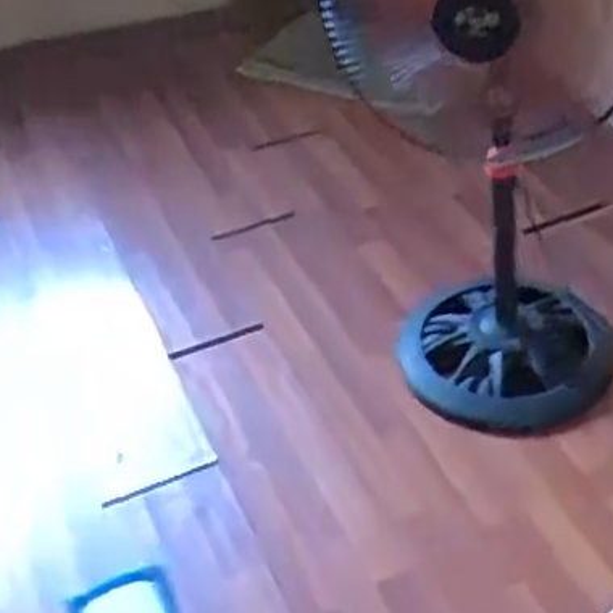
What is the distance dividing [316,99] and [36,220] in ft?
2.328

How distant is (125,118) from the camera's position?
226.2cm

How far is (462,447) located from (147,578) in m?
0.531

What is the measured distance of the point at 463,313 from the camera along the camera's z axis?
6.285 feet

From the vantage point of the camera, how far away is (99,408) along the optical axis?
1.949 metres

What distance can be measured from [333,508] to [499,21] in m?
0.752

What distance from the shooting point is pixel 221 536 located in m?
1.645

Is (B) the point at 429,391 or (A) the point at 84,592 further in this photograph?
(B) the point at 429,391

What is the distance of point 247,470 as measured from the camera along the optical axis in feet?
5.625

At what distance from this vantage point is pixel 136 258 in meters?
2.204

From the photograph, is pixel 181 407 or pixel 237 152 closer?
pixel 181 407

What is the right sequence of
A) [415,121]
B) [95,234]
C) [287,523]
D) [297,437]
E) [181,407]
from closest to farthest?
1. [415,121]
2. [287,523]
3. [297,437]
4. [181,407]
5. [95,234]

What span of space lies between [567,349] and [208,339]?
2.132 feet

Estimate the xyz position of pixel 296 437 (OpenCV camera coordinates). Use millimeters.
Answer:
(-16, 215, 1757)

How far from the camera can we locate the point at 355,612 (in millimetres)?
1522

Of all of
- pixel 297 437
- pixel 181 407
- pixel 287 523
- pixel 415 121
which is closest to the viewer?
pixel 415 121

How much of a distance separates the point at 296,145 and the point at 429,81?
121.3 cm

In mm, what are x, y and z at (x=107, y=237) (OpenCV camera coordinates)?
(-408, -141, 2235)

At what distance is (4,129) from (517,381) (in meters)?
1.348

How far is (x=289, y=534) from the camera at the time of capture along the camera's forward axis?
5.168ft

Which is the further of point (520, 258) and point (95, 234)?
point (95, 234)

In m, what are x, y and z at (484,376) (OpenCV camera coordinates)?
(0.305, 0.120, 1.811)

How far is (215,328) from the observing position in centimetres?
199.8
